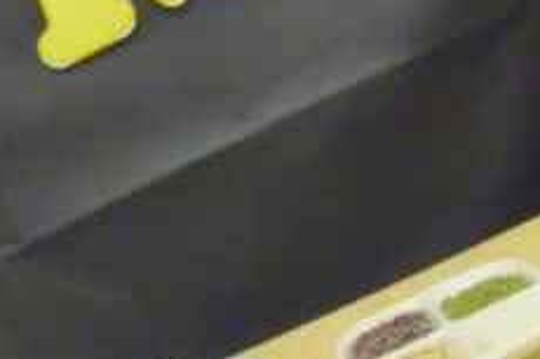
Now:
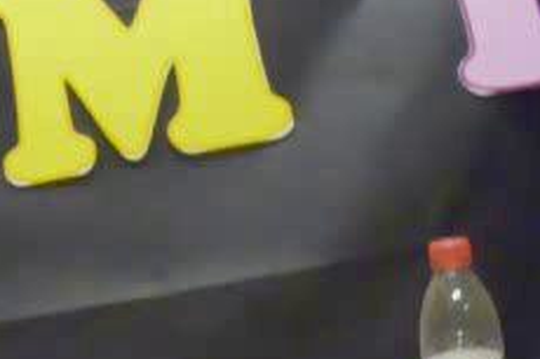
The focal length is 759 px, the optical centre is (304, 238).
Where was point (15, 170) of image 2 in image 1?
[52, 52]
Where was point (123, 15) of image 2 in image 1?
out of view
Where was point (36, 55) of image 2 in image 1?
out of view
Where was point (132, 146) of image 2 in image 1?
out of view
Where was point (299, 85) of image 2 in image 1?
out of view
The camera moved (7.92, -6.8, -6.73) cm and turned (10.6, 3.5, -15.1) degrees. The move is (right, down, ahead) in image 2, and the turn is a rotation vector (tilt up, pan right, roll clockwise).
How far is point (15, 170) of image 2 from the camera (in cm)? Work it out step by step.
Same point in image 1: (52, 52)
Lens distortion: too large to triangulate
Depth ≈ 89.4 cm
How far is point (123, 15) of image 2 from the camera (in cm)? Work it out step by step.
Same point in image 1: out of view, so can't triangulate
Depth ≈ 91.1 cm
